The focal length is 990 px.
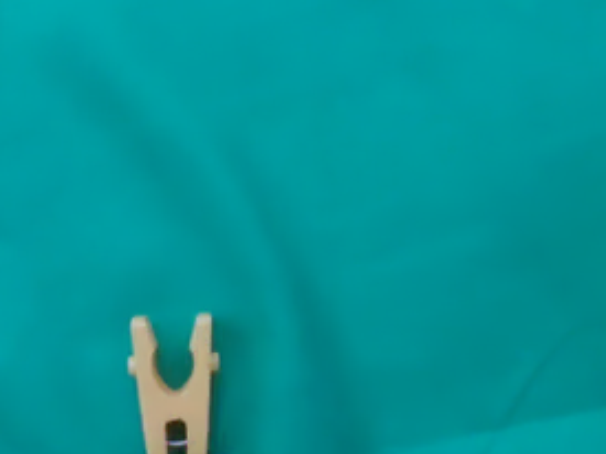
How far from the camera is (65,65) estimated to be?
26.2cm

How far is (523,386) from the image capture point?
0.876ft

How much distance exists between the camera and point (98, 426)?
262mm

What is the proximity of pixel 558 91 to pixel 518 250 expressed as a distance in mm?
43

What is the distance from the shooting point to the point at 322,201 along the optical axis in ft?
0.870

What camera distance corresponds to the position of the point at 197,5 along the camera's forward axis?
26.4 cm

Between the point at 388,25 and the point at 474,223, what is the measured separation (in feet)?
0.186

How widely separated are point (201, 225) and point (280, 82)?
0.143ft

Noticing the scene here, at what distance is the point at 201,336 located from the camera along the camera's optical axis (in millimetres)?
261

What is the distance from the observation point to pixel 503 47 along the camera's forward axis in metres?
0.267

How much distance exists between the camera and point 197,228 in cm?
26.4

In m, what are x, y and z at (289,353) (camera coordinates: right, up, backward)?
(-0.004, -0.033, -0.265)

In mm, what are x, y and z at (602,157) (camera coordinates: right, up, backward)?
(77, 18, -268)

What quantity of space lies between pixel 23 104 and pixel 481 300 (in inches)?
5.20

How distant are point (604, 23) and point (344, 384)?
0.116 meters

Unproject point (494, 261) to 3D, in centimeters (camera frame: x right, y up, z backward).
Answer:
(4.9, -0.9, -26.7)

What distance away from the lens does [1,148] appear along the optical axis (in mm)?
261

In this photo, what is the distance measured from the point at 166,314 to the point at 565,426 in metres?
0.107
